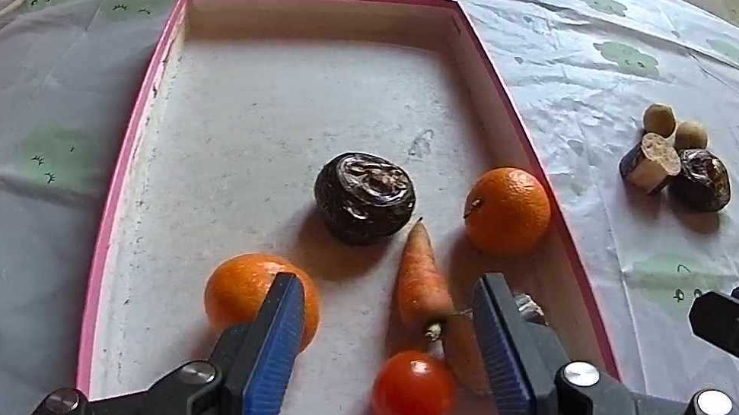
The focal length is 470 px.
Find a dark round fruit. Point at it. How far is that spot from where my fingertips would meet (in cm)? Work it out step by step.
Where the fingertips would meet: pixel (387, 281), depth ≈ 13.1 cm
Dark round fruit: pixel (366, 196), depth ≈ 19.1 cm
Forward = object depth - fingertip depth = 19.1 - 13.1 = 6.0 cm
Right of the fingertips ≈ -0.9 cm
Down from the fingertips ≈ -2.0 cm
Total distance = √(forward² + right² + down²) = √(6.0² + (-0.9)² + (-2.0)²) = 6.4 cm
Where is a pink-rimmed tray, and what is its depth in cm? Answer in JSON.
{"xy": [148, 116], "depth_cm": 20.9}
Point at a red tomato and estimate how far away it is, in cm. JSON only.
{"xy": [412, 391], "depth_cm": 13.9}
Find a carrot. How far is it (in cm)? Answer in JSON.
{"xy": [422, 283], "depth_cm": 17.4}
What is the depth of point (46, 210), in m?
0.183
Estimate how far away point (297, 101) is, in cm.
25.5
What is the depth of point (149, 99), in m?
0.211
